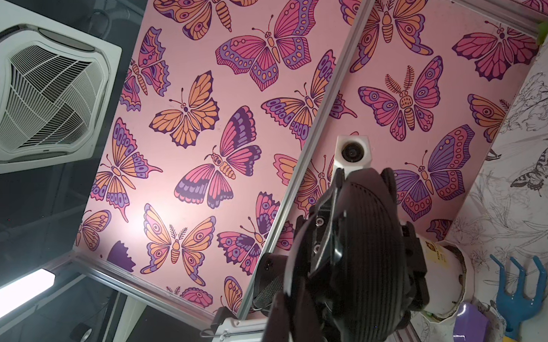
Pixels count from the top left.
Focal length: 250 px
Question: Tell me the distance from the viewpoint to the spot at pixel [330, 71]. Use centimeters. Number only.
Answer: 64.0

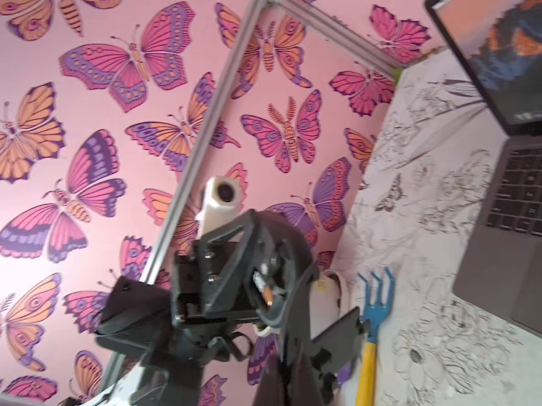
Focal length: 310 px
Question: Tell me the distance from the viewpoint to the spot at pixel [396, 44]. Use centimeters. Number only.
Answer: 72.5

